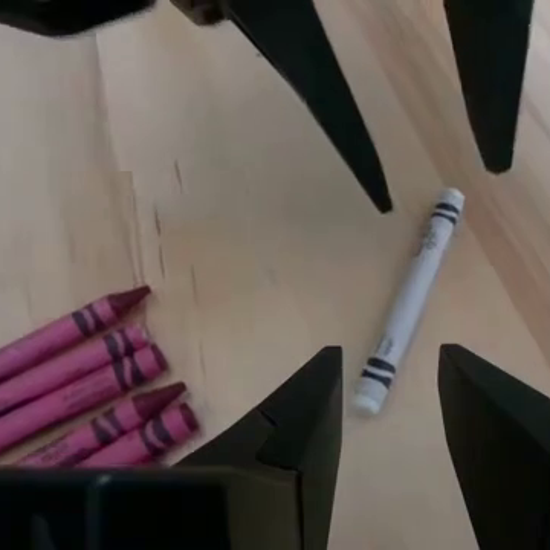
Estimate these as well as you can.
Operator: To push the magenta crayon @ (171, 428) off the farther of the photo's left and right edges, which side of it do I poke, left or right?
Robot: left
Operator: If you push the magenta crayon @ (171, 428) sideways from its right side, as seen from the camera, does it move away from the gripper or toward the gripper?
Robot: away from the gripper
